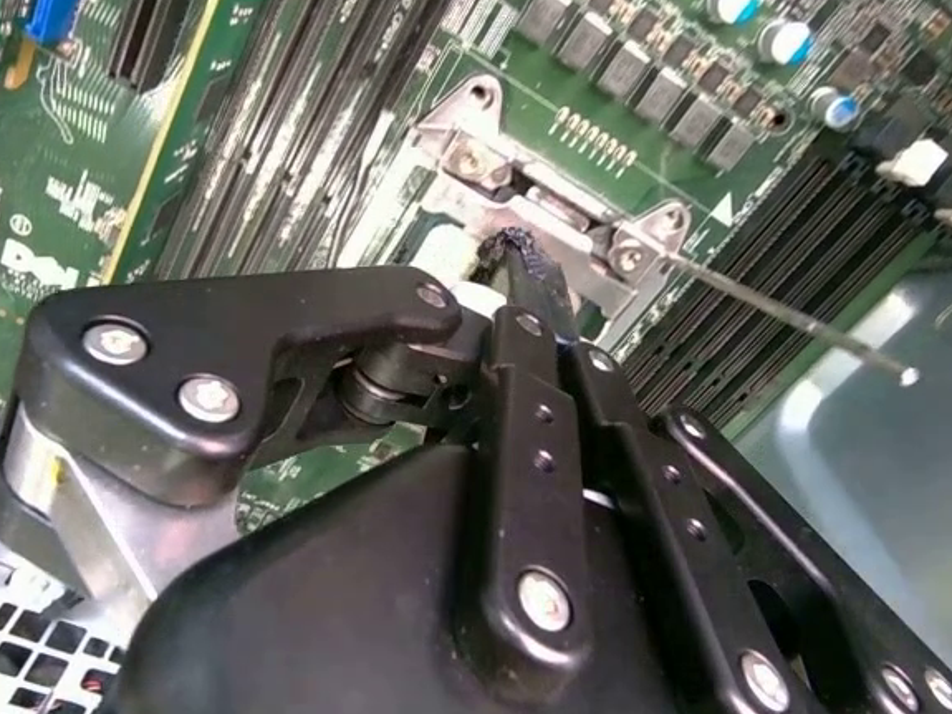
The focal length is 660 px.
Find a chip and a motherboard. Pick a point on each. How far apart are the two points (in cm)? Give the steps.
Chip: pixel (591, 33), depth ~ 13.6 cm
Motherboard: pixel (174, 108), depth ~ 11.9 cm
Difference across the image ~ 8.2 cm
Depth difference = 13.6 - 11.9 = 1.7 cm
Distance = sqrt(difference across the image**2 + depth difference**2) = sqrt(8.2**2 + 1.7**2) = 8.4 cm
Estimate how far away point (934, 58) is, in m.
0.14
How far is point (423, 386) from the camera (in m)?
0.12
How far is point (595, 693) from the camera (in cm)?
6.5
